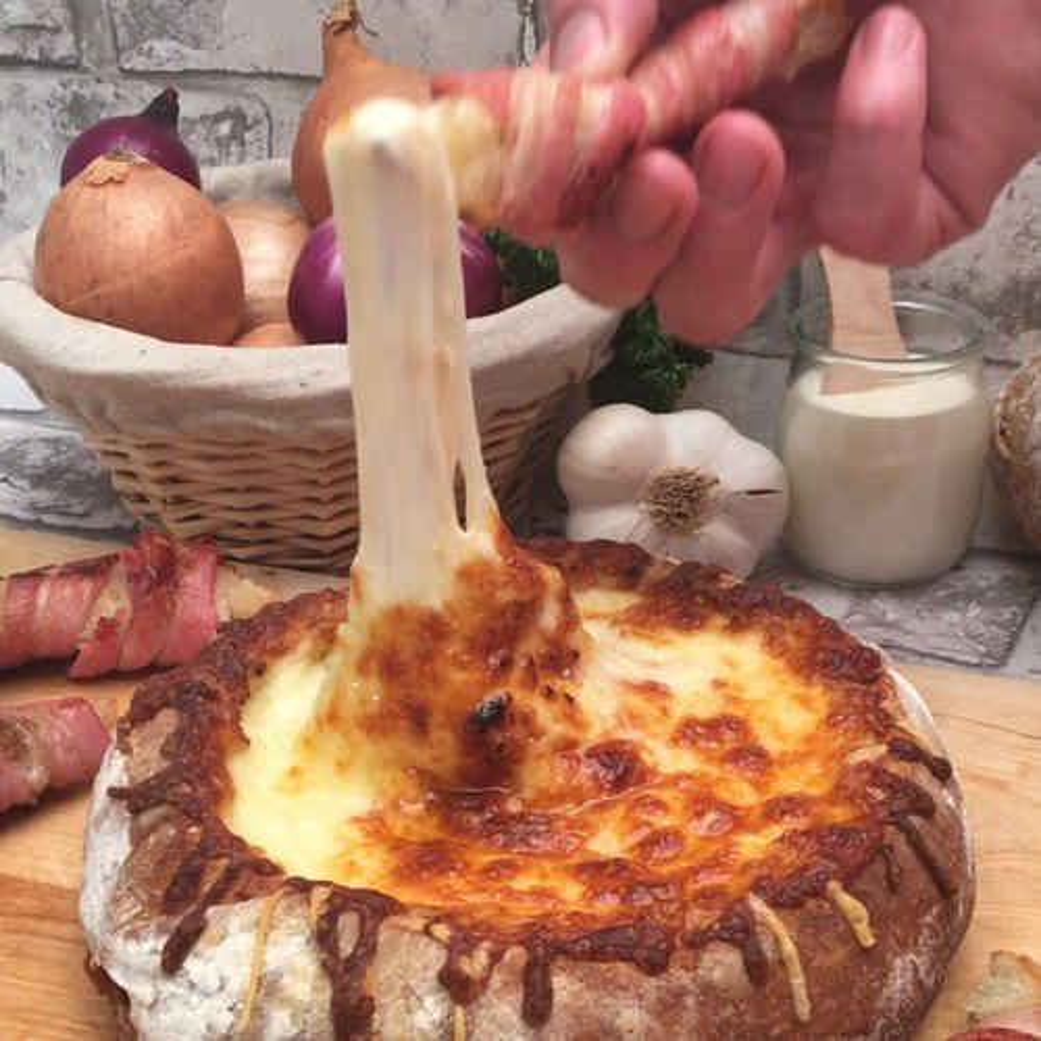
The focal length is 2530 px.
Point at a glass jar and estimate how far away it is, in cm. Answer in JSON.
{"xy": [885, 446], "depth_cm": 80.7}
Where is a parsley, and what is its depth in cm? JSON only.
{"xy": [631, 344], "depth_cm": 84.9}
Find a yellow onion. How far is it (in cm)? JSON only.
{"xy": [140, 255], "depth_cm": 79.7}
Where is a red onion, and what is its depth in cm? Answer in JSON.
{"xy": [329, 284], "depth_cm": 79.9}
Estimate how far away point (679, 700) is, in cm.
69.1
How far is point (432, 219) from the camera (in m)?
0.61
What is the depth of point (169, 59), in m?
0.94
